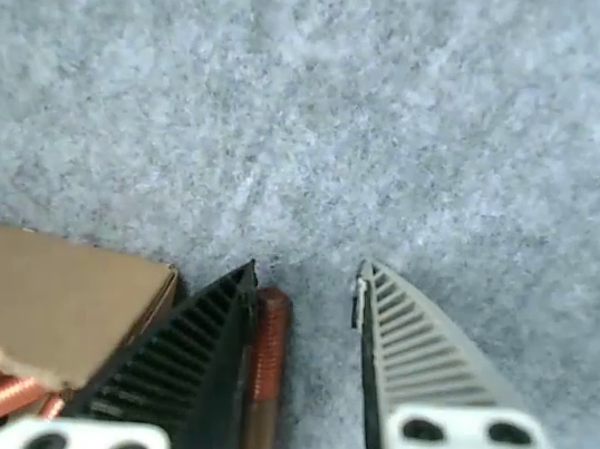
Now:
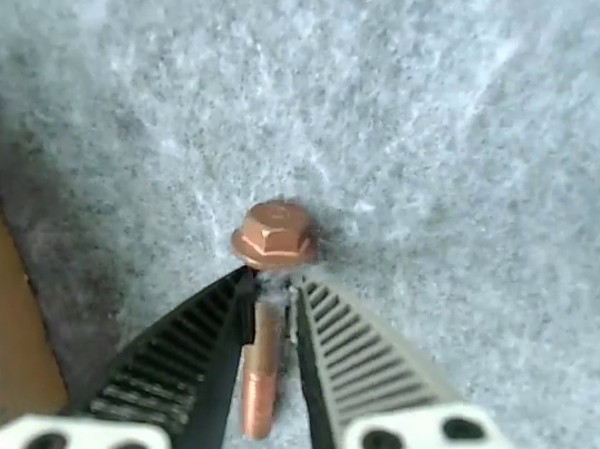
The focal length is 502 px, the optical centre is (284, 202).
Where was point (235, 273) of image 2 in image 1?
on the gripper
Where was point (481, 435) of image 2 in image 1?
on the gripper
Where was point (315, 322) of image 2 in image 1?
on the gripper
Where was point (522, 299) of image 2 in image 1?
out of view
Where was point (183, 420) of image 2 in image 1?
on the gripper
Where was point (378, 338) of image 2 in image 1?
on the gripper
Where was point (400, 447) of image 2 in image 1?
on the gripper
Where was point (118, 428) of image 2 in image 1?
on the gripper
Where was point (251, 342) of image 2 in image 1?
on the gripper
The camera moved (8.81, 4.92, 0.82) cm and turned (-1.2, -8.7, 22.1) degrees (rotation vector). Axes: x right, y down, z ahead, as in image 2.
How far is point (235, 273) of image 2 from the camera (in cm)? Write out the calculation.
Same point in image 1: it moves with the camera, so can't triangulate
Depth: about 12.2 cm
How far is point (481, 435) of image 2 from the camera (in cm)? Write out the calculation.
Same point in image 1: it moves with the camera, so can't triangulate
Depth: about 7.5 cm
